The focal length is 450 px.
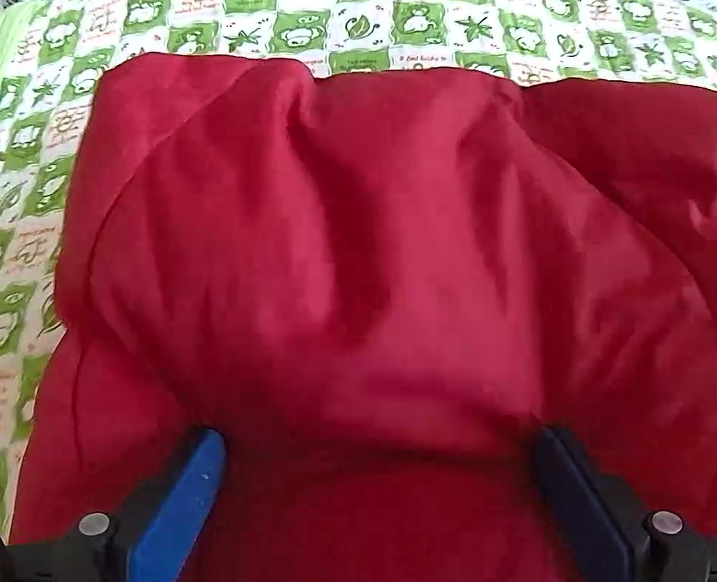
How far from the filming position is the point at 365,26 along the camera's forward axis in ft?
0.887

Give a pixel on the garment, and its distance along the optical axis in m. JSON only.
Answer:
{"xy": [439, 268], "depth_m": 0.096}

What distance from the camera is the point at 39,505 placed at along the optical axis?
3.10 inches

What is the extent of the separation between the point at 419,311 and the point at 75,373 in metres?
0.086

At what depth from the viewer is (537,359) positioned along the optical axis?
9.9 centimetres

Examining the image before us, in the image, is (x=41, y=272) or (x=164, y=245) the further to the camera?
(x=41, y=272)

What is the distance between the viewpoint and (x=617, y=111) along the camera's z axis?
123 mm

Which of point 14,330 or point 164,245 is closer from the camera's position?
point 164,245

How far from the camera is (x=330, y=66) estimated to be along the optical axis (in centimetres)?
26.1

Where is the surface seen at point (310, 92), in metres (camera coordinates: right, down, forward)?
(-0.014, -0.058, 0.121)

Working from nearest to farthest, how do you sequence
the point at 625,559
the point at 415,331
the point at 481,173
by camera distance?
the point at 625,559
the point at 415,331
the point at 481,173

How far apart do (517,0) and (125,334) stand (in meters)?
0.347

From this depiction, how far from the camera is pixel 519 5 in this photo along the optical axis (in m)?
0.280

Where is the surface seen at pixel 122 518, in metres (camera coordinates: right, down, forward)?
(-0.045, 0.042, 0.068)

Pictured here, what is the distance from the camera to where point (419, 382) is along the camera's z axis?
9.0cm

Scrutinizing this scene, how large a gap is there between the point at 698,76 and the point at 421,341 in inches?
15.04

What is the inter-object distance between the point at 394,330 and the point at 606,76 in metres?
0.313

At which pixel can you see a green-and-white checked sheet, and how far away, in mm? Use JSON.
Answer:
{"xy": [1, 239], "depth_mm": 218}

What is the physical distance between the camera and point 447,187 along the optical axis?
105mm
